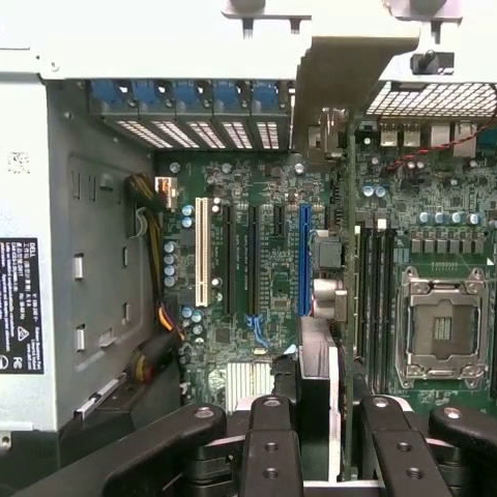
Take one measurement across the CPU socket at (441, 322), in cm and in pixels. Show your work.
Actual size ≈ 8.3 cm
Opposite edges: (440, 379), (442, 279)
Apparent size = √((442 − 440)² + (379 − 279)²) = 100 px
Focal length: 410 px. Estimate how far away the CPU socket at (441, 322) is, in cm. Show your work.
Depth = focal length × actual size / apparent size = 410 × 8.3 / 100 = 34.0 cm
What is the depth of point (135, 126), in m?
0.244
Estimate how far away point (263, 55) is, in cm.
17.8
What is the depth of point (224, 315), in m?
0.333
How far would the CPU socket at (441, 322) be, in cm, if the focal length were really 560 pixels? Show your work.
Depth = focal length × actual size / apparent size = 560 × 8.3 / 100 = 46.5 cm
